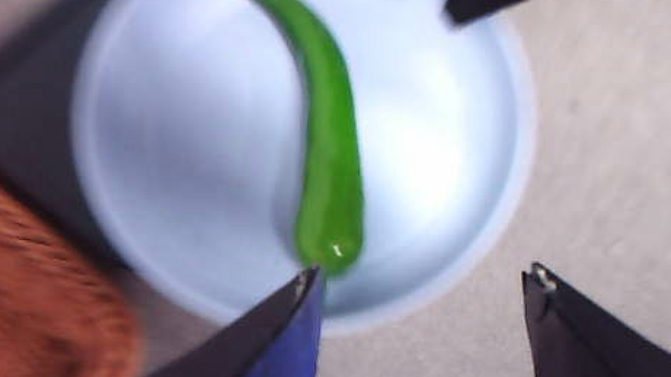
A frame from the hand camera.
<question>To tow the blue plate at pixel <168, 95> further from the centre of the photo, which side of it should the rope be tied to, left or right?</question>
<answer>left</answer>
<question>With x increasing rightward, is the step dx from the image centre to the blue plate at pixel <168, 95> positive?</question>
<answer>no</answer>
